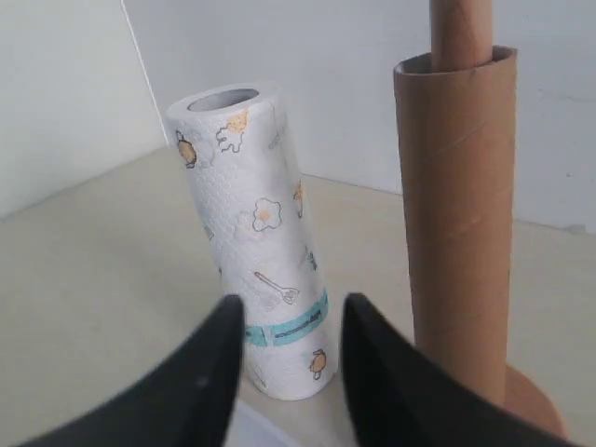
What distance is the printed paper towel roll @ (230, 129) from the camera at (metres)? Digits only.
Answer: 0.29
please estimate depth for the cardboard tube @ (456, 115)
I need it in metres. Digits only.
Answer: 0.19
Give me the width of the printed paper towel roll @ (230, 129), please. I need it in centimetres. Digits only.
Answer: 8
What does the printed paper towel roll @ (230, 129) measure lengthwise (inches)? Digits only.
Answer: 10
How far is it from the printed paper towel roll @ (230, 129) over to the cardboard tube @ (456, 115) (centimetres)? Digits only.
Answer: 15
